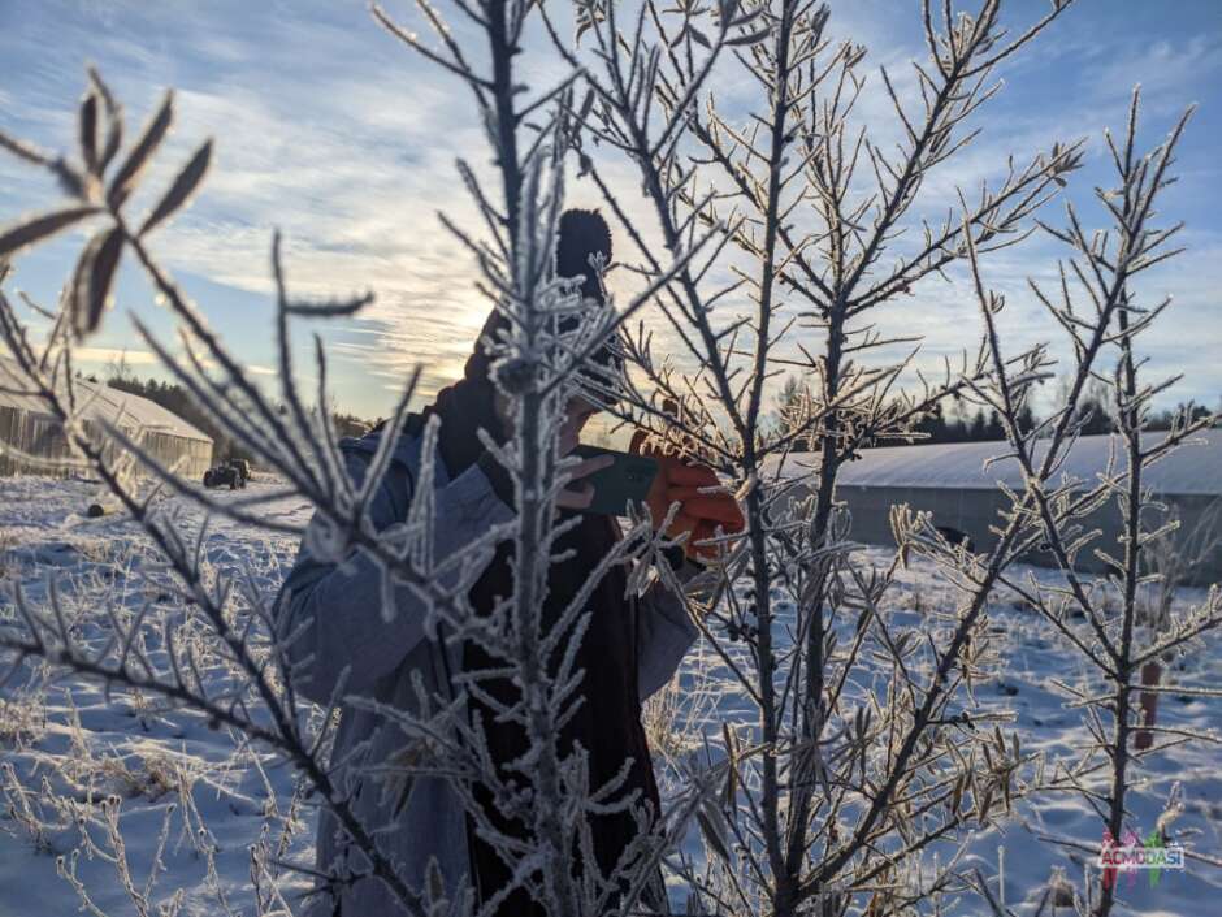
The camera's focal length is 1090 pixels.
how far away is the point at (x=603, y=609) from the camera in this shot
a) 115.7 centimeters
b) 77.7 centimeters
c) 172.5 centimeters

c)

The smartphone at (x=616, y=480) — depth?
a) 132.6 centimeters
b) 60.4 centimeters

a)

From this vantage point, how far off is the orange glove at (x=688, y=498)?
a) 214.9 centimeters
b) 136.0 centimeters

b)

How far do you reckon the smartphone at (x=616, y=480) is from the orange glove at (x=688, y=498)?
a) 1.1 centimeters
b) 2.3 centimeters
c) 9.8 centimeters
d) 4.8 centimeters

c)

Say the depth of the point at (x=60, y=381).
a) 29.3 centimeters
b) 97.7 centimeters
c) 43.8 centimeters
d) 65.4 centimeters

d)

How long would a straight line from the point at (x=329, y=480) to the point at (x=342, y=509) be?

1.7 centimeters

Between the point at (x=60, y=381) and the point at (x=603, y=609), how far is it?
a) 176.1 centimeters
b) 115.3 centimeters
c) 75.4 centimeters
d) 269.1 centimeters

b)

